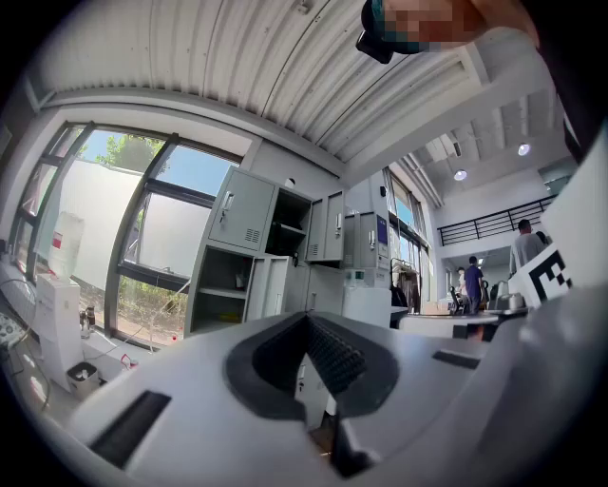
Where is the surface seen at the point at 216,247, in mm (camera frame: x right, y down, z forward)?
(-419, 23, 615)

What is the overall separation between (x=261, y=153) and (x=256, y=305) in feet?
4.67

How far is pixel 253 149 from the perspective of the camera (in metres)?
1.25

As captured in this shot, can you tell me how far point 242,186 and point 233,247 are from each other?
338mm

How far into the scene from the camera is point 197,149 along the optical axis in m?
1.22

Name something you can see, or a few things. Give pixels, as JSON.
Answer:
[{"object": "lockers", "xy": [275, 252]}]

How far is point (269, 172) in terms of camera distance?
131.9 cm

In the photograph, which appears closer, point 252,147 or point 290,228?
point 290,228

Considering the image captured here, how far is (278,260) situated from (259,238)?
211 mm

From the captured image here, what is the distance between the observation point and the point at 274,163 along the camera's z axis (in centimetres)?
136.7

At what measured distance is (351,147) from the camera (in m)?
1.55

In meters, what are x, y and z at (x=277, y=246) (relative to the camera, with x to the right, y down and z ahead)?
(-0.161, 0.023, 0.851)

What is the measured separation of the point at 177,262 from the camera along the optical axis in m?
1.08

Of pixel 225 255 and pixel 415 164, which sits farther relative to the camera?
pixel 415 164

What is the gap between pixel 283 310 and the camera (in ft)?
1.61

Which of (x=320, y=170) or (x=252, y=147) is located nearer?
(x=252, y=147)

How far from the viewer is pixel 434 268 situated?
12.845 ft

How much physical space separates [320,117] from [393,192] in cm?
302.0
